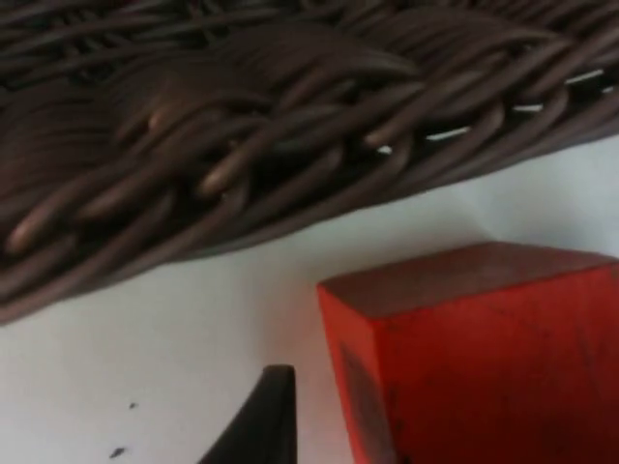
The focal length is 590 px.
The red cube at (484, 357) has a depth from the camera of 10.0cm.
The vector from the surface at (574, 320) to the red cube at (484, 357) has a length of 1.8cm.
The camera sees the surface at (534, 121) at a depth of 8.4cm.
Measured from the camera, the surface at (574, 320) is 10.3cm away.
